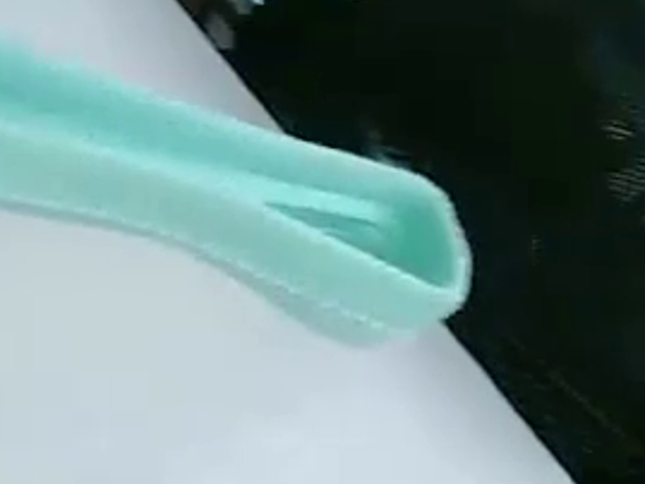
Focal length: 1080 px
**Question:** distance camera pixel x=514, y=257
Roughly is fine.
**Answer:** Looks like 651 mm.

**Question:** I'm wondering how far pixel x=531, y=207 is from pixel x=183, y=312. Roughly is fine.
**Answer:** About 264 mm.

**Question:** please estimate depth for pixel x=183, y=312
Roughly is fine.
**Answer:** It's 427 mm away.

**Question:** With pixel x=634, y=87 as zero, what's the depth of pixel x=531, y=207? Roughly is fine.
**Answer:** The gap is 84 mm.

